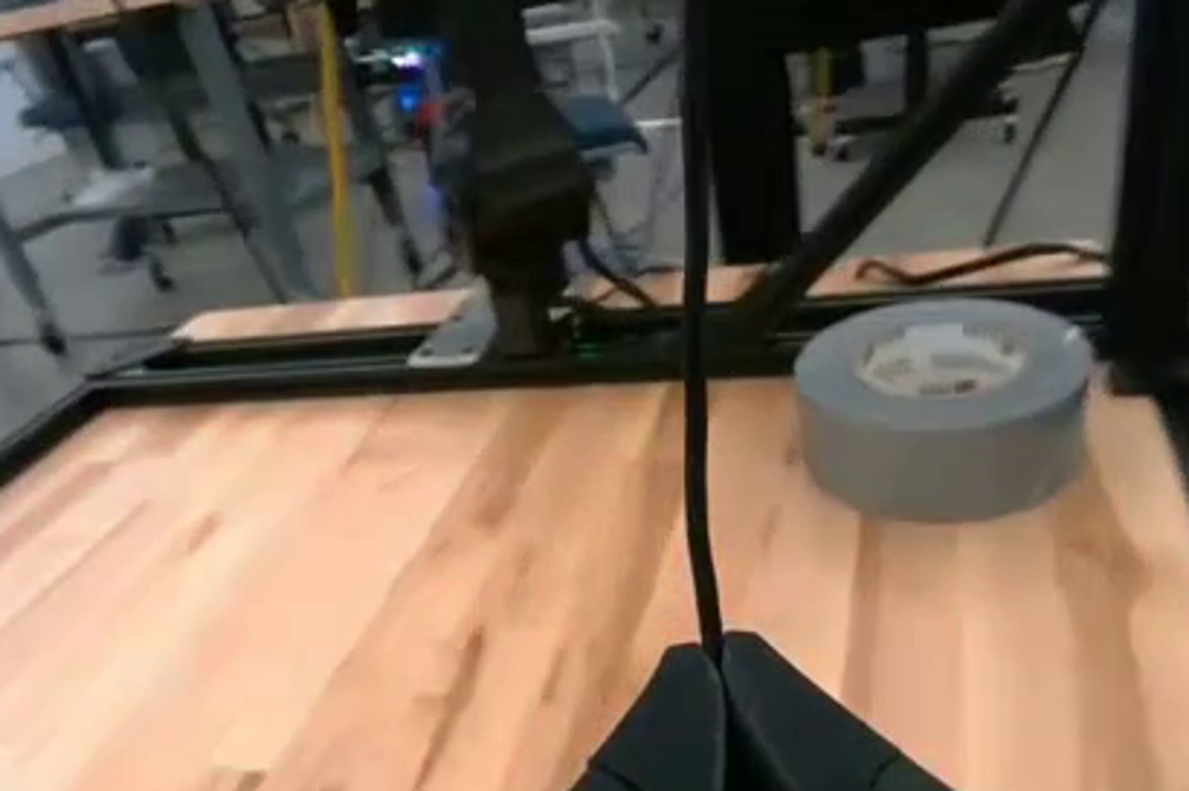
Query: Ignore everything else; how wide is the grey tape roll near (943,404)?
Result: About 5.1in.
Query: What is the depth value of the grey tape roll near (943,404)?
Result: Roughly 17.0in from the viewpoint.
